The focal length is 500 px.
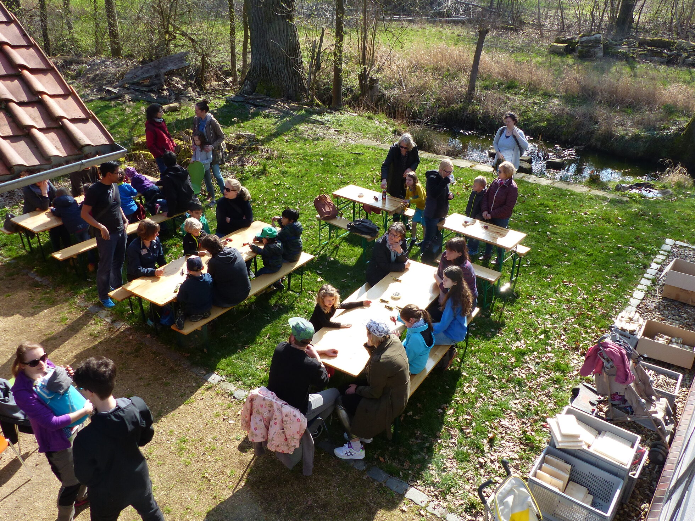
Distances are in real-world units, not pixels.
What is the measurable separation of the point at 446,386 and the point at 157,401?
11.7ft

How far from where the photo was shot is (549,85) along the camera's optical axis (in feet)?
65.1

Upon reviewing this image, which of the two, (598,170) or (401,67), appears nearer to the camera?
(598,170)

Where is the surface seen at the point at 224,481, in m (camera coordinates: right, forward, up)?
(-1.25, 5.14, -2.26)

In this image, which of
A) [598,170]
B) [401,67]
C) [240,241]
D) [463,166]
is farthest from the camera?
[401,67]

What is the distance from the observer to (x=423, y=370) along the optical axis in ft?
19.2

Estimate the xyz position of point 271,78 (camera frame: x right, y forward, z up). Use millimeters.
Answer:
(-2628, 17470, 6347)

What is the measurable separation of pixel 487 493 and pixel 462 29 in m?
28.6

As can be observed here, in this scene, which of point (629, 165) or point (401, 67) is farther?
point (401, 67)

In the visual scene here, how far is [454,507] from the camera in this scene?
4.97 metres

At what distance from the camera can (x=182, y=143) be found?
12447mm

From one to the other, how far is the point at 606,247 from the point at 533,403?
4.60 meters

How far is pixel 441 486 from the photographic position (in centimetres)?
516

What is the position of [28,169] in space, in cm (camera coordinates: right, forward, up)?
(-219, 349, 63)

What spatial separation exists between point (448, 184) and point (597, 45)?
800 inches

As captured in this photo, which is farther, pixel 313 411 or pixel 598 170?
pixel 598 170

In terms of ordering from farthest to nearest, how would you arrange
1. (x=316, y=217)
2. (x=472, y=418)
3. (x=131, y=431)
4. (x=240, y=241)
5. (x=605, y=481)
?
(x=316, y=217) → (x=240, y=241) → (x=472, y=418) → (x=605, y=481) → (x=131, y=431)

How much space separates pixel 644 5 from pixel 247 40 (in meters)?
25.2

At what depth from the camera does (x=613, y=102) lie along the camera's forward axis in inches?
721

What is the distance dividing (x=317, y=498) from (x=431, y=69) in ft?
62.9

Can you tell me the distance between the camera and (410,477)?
5.24 metres

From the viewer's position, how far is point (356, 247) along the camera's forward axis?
30.6 ft

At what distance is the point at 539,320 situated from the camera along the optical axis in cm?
756
